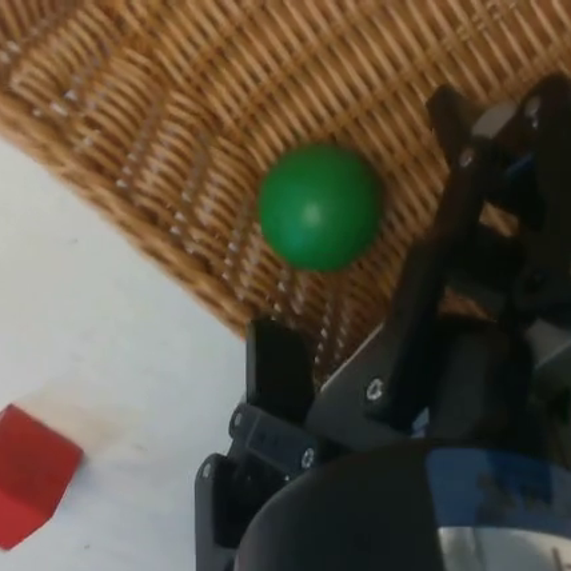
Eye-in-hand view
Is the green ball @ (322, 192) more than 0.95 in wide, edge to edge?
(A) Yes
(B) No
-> (A)
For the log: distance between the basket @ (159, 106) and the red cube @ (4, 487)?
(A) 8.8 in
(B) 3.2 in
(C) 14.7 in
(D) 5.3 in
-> (A)
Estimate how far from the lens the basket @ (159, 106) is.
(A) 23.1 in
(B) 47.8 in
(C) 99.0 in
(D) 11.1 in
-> (D)
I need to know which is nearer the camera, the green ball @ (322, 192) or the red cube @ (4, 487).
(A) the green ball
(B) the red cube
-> (A)
